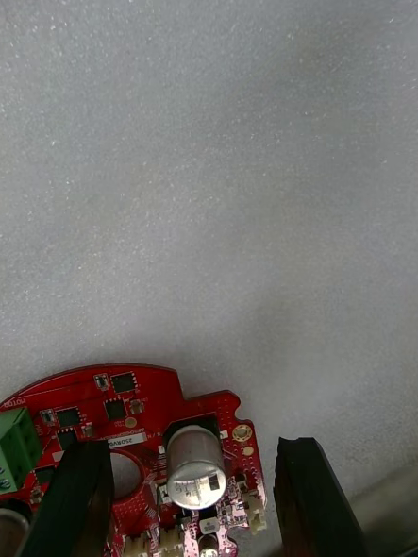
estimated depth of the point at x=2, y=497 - 0.107 m
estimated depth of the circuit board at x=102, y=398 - 0.105 m
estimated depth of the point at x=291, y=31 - 0.084 m
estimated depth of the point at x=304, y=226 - 0.101 m
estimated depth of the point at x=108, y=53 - 0.079 m
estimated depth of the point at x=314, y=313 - 0.111 m
